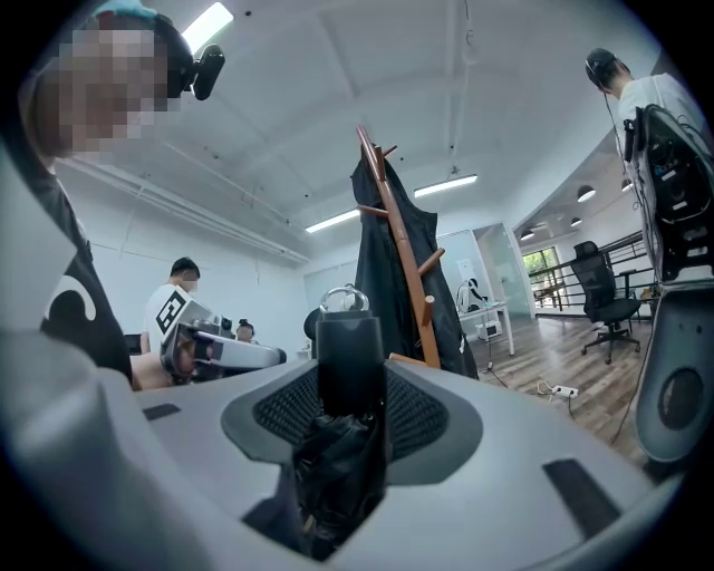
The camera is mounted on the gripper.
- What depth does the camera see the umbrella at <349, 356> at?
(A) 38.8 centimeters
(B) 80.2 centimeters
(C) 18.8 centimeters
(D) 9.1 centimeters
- D
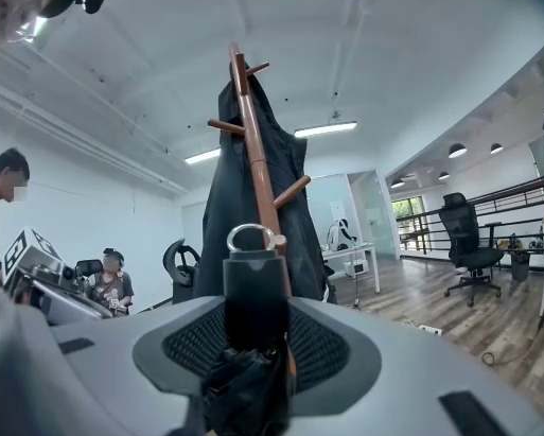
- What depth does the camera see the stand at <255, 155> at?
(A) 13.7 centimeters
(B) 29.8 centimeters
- B
